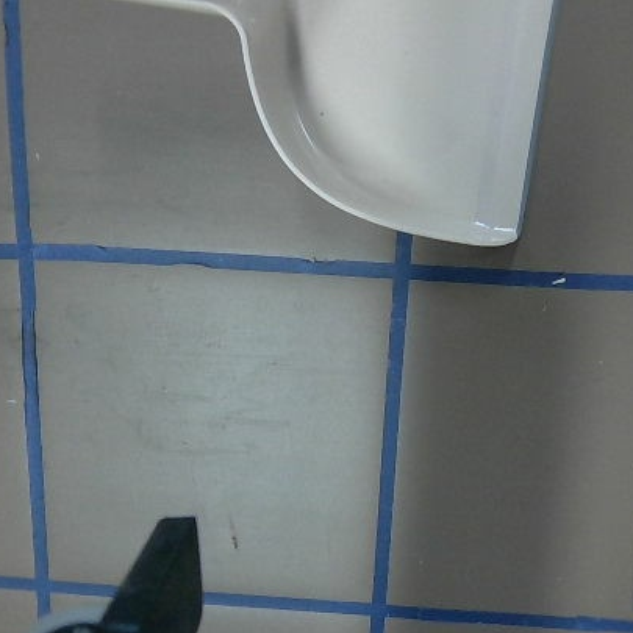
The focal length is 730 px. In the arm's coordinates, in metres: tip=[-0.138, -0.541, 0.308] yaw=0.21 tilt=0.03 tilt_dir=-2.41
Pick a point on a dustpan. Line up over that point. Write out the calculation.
Dustpan: pixel (394, 82)
Going straight down, the gripper lands at: (408, 300)
Gap right in the image ≈ -0.008 m
Gap up in the image ≈ 0.130 m
Image right, in the arm's axes = (cos(yaw), sin(yaw)) = (cos(0.21), sin(0.21)) = (0.978, 0.208)
Image up, in the arm's axes = (-sin(yaw), cos(yaw)) = (-0.208, 0.978)
Move = gap right · image right + gap up · image up = -0.008 · (0.978, 0.208) + 0.130 · (-0.208, 0.978) = (-0.035, 0.125) m
Target = tip + move = (-0.138, -0.541) + (-0.035, 0.125) = (-0.173, -0.416) m
Distance to move = √((-0.035)² + 0.125²) = 0.130 m
Lined up before moving (within 0.02 m)? 0.130 ≥ 0.02, so no
